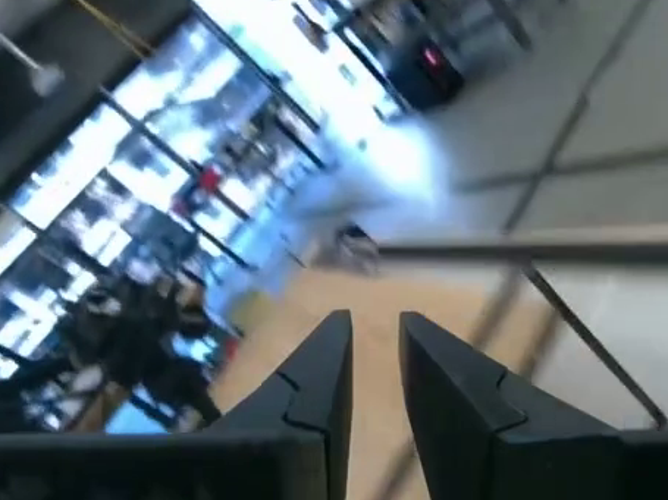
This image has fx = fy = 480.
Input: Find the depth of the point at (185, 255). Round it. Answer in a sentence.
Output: Relative to the camera, the point at (185, 255) sits at a depth of 180in.
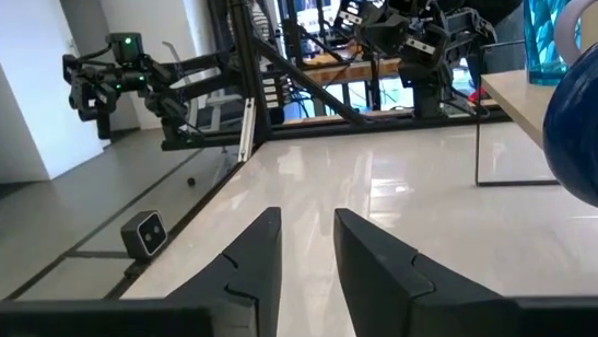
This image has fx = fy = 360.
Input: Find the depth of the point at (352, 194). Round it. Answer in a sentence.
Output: Relative to the camera, the point at (352, 194) sits at a depth of 20in.
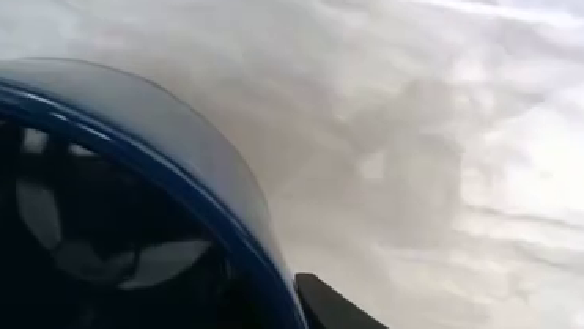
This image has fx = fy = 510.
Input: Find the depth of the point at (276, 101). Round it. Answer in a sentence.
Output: Relative to the camera, the point at (276, 101) sits at a depth of 6in.
